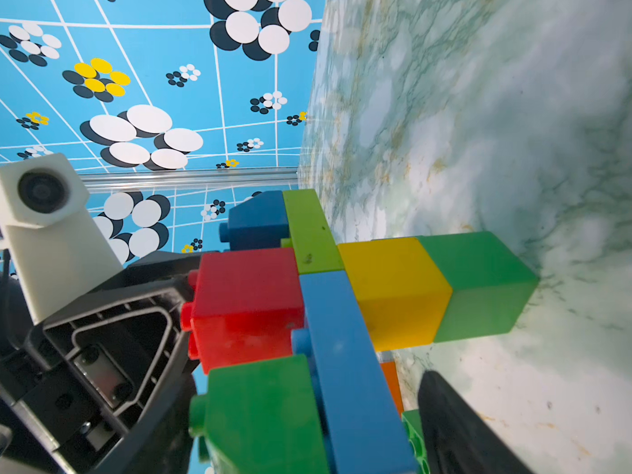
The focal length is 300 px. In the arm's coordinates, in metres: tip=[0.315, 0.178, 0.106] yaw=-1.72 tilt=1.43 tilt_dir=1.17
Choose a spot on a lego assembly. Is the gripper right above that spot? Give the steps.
Lego assembly: at (393, 291)
Going straight down, the gripper lands at: (564, 362)
Offset right in the picture ≈ -0.016 m
Offset up in the picture ≈ 0.022 m
Picture right, in the arm's axes = (cos(yaw), sin(yaw)) = (cos(-1.72), sin(-1.72)) = (-0.149, -0.989)
Picture up, in the arm's axes = (-sin(yaw), cos(yaw)) = (0.989, -0.149)
Move = offset right * picture right + offset up * picture up = -0.016 * (-0.149, -0.989) + 0.022 * (0.989, -0.149) = (0.024, 0.013) m
Goal = tip + move = (0.315, 0.178) + (0.024, 0.013) = (0.339, 0.191) m
Length of the move = sqrt(0.024^2 + 0.013^2) = 0.027 m
Lined up (within 0.02 m)? 0.027 >= 0.02, so no
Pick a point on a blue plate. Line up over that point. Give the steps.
Blue plate: at (345, 365)
Going straight down, the gripper lands at: (564, 362)
Offset right in the picture ≈ 0.009 m, ignoring height (the point only appears left of the landing spot because of the viewpoint)
Offset up in the picture ≈ 0.014 m
Picture right, in the arm's axes = (cos(yaw), sin(yaw)) = (cos(-1.72), sin(-1.72)) = (-0.149, -0.989)
Picture up, in the arm's axes = (-sin(yaw), cos(yaw)) = (0.989, -0.149)
Move = offset right * picture right + offset up * picture up = 0.009 * (-0.149, -0.989) + 0.014 * (0.989, -0.149) = (0.013, -0.011) m
Goal = tip + move = (0.315, 0.178) + (0.013, -0.011) = (0.328, 0.167) m
Length of the move = sqrt(0.013^2 + (-0.011)^2) = 0.017 m
Lined up already (within 0.02 m)? 0.017 < 0.02, so yes
